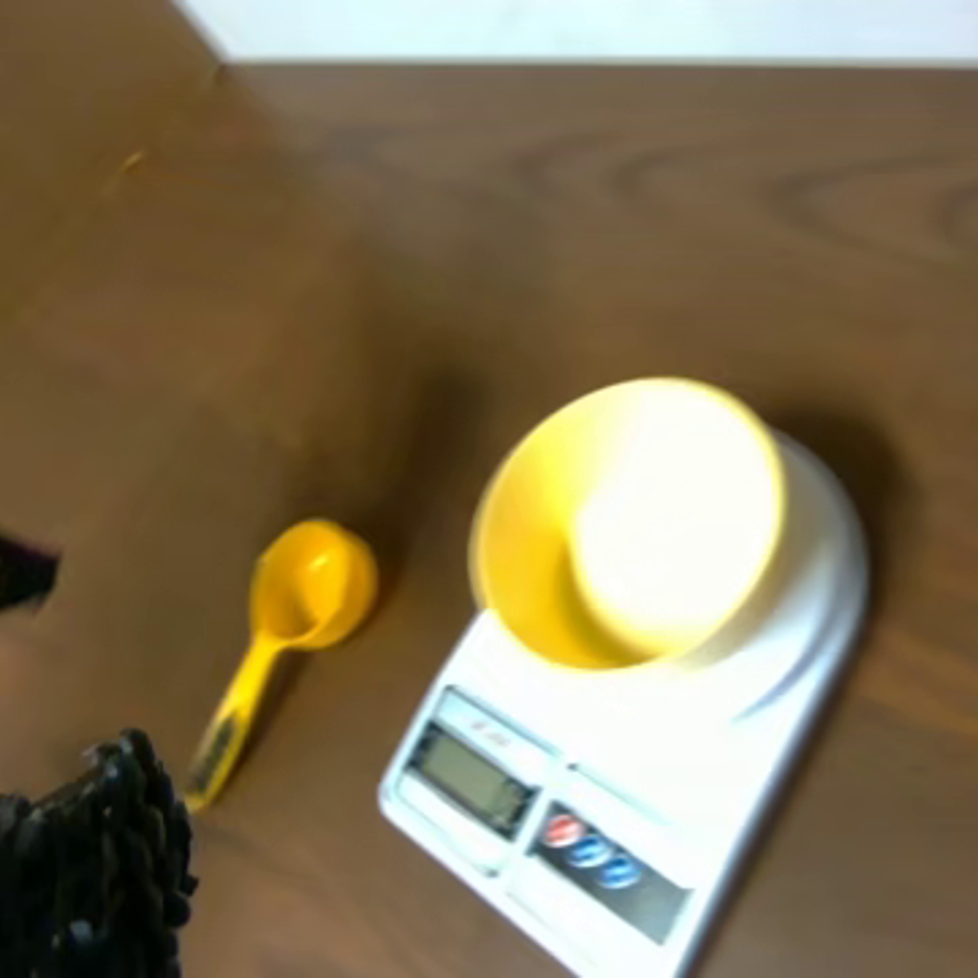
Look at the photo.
tool tip to the white scale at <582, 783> (centimeters) = 26.2
tool tip to the bowl at <631, 514> (centimeters) = 27.5
